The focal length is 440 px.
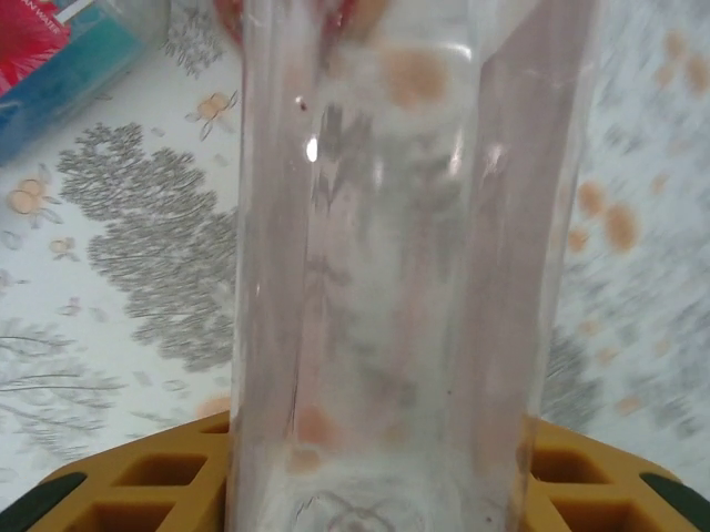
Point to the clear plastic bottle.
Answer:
[388,277]

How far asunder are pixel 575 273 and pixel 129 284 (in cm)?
30.3

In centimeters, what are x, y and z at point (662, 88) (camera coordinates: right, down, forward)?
(28.1, -16.2, 39.7)

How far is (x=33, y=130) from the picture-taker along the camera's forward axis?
18.2cm

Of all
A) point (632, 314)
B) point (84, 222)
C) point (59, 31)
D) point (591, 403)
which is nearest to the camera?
point (59, 31)

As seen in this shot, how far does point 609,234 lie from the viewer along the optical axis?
35.2 cm

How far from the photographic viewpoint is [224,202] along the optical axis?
0.757 ft

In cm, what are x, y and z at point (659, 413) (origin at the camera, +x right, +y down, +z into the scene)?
(25.3, 12.4, 36.1)

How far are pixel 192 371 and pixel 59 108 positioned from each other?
133 millimetres

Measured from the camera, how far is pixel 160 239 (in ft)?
0.710

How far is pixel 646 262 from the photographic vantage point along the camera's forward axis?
1.211ft

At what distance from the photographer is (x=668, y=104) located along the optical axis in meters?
0.398

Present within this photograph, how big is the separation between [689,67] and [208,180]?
1.518 feet

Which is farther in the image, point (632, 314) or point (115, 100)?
point (632, 314)

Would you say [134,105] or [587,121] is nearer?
[134,105]

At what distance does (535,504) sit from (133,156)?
0.732 ft

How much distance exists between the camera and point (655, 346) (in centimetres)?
36.6

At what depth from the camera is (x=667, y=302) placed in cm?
37.6
